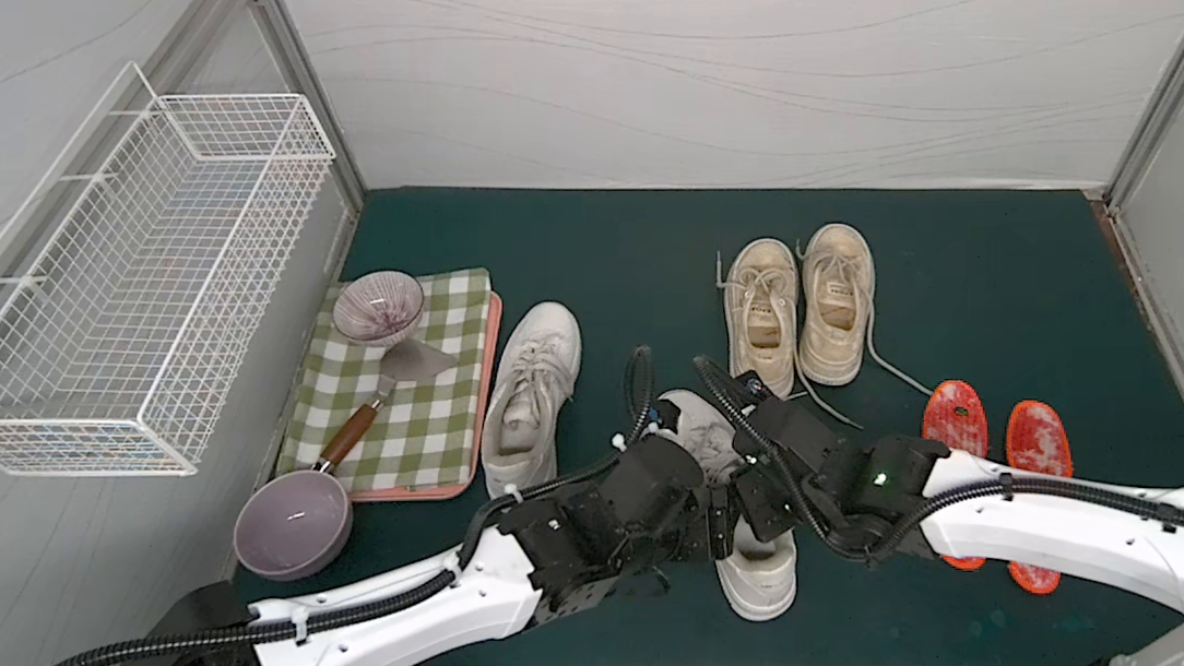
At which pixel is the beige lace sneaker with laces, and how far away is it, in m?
(839, 278), 1.052 m
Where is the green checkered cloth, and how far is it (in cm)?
(427, 436), 96.6 cm
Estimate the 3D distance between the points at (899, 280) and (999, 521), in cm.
61.1
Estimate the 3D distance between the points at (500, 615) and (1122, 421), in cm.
78.9
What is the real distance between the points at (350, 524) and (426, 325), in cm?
29.5
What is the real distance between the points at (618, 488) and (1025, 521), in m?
0.300
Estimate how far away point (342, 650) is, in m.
0.461
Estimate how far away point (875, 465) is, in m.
0.611
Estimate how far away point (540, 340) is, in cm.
98.4
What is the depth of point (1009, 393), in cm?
100.7
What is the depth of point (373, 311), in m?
1.075
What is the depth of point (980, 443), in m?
0.963
